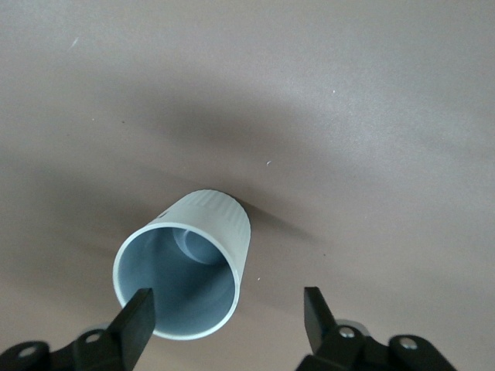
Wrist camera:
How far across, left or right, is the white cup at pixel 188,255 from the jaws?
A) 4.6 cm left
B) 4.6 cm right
A)
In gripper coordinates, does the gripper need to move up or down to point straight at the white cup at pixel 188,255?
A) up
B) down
B)
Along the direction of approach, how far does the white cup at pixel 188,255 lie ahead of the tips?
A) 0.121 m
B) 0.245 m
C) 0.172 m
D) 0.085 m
A)
